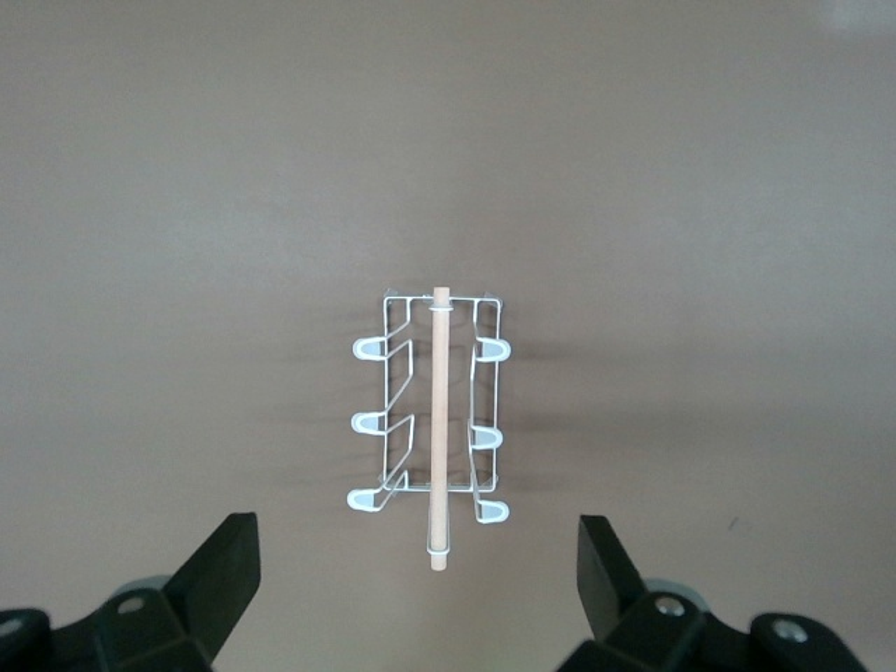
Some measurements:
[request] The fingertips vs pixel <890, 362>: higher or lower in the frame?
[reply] lower
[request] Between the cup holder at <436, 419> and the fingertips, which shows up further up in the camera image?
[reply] the cup holder at <436, 419>
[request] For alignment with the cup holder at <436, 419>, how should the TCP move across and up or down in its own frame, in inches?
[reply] 0.2 to the left, then 1.2 down
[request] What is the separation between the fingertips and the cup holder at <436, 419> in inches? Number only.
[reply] 11.8
